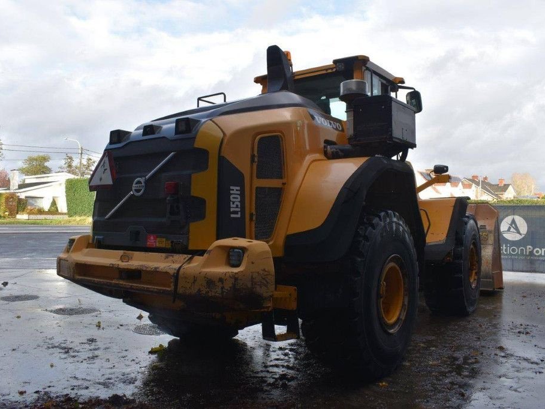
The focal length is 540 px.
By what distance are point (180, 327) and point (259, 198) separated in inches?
76.4

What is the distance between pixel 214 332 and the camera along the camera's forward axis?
539cm

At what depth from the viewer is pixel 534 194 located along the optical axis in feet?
234

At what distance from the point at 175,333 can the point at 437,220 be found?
334 centimetres

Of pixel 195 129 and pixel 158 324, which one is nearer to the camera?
pixel 195 129

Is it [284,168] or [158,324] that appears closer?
[284,168]

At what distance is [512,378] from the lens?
4.32 metres

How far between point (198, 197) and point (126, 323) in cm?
305

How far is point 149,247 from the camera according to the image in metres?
4.17

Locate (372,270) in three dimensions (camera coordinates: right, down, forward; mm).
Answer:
(769, 504, 4129)

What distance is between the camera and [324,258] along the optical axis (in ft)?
12.7

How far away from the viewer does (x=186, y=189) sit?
12.9 feet

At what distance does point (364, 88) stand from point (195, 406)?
2.89 metres

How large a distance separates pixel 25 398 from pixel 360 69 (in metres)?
4.12

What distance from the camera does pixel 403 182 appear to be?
493 cm

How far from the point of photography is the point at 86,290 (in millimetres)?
8675

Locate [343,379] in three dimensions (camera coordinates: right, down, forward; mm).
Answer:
(562, 1376, 4232)

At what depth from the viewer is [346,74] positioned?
5457mm

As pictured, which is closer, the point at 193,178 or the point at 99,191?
the point at 193,178

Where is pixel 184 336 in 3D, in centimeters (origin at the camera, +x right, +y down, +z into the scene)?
(-88, 133, 541)

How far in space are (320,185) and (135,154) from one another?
1.54 metres

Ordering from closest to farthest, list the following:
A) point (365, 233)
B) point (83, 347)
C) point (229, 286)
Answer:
point (229, 286) < point (365, 233) < point (83, 347)

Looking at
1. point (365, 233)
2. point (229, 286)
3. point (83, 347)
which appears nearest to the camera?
point (229, 286)
